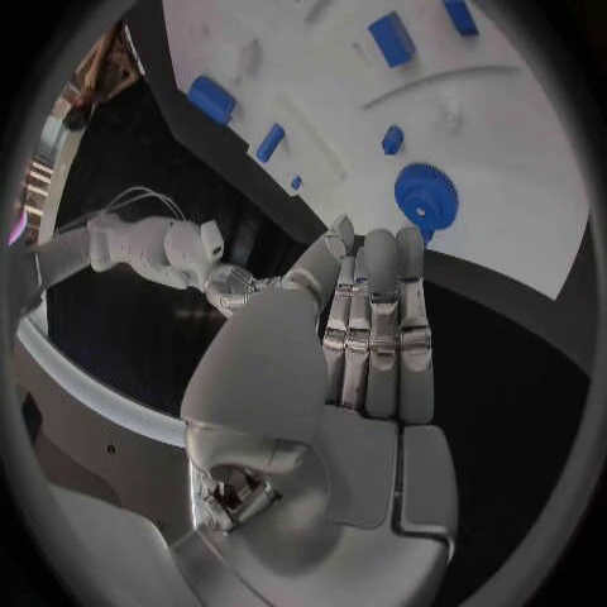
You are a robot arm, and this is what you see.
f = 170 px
point [286, 125]/the gear at pixel [425, 194] farther from lens:
point [286, 125]
closest to lens, point [302, 168] or point [219, 151]:
point [302, 168]
point [372, 119] range from camera (mm):
100
point [292, 177] camera range (mm):
236
point [292, 189] observed depth (mm):
276
measured depth of point [398, 181] (mm):
128
